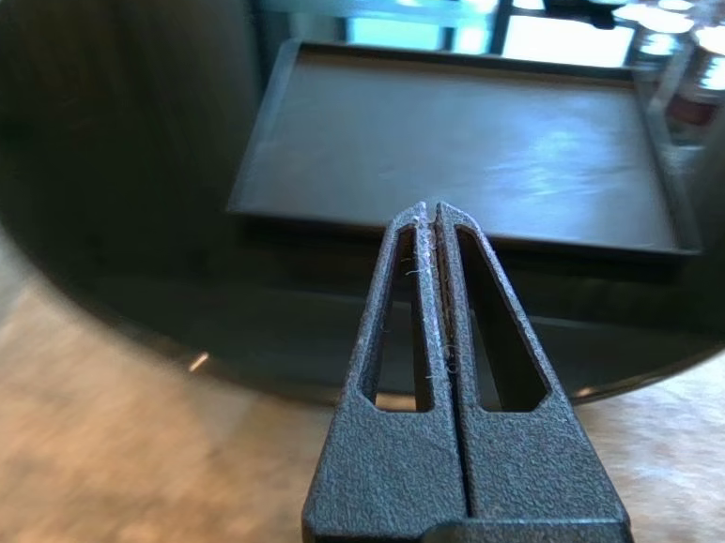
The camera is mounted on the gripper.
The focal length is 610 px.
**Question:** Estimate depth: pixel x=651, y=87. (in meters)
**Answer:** The depth is 0.602 meters.

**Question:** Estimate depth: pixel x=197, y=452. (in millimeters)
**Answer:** I'd estimate 821 millimeters.

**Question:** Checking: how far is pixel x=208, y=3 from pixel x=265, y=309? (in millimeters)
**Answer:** The distance is about 424 millimeters.

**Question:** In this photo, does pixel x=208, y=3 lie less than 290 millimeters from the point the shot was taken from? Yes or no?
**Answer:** no

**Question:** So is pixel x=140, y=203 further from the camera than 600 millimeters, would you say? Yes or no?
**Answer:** no

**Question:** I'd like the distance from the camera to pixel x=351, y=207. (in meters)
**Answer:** 0.484 meters from the camera.

